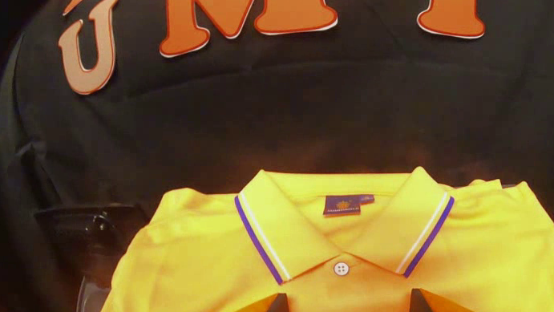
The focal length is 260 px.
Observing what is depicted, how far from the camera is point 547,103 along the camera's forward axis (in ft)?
1.20

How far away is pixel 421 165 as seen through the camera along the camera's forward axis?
0.58 m

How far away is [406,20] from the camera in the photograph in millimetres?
393

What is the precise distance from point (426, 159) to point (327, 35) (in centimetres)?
41.1

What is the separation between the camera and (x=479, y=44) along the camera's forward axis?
0.37m

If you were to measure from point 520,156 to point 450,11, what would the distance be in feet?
1.62

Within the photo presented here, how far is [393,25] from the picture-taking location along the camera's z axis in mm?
407

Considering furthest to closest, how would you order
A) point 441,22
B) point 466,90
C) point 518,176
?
1. point 518,176
2. point 466,90
3. point 441,22

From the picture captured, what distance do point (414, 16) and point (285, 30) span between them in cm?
25.5

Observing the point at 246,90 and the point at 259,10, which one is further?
the point at 246,90

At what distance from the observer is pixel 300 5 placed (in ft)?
1.37

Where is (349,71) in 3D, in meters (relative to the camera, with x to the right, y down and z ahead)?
(0.136, -0.200, 0.487)

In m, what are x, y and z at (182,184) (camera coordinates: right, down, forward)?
(-0.292, 0.088, 0.743)

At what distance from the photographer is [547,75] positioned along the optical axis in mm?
331

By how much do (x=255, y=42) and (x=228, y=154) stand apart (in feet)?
1.04

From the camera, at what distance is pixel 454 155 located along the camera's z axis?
536 millimetres

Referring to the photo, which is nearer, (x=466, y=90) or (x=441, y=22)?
(x=441, y=22)
